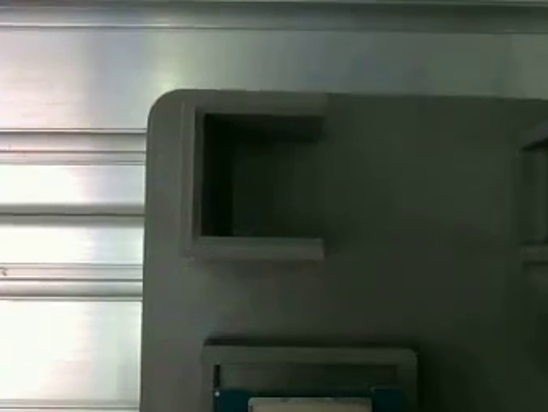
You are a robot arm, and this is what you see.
what depth is the grey fixture tray at pixel <467, 325> at
183 mm
Between the spot at pixel <453, 167> and the grey fixture tray at pixel <467, 325>, what's the distance?
45 mm
The spot at pixel <106, 73> and the spot at pixel <261, 4>: distance?
51 mm
Tell me the distance between the camera and the spot at pixel <282, 315>.
182 mm
What's the z-distance of the spot at pixel <409, 346> from the camera?
182 mm
Let me know the depth of the spot at pixel <453, 167>.
185 mm
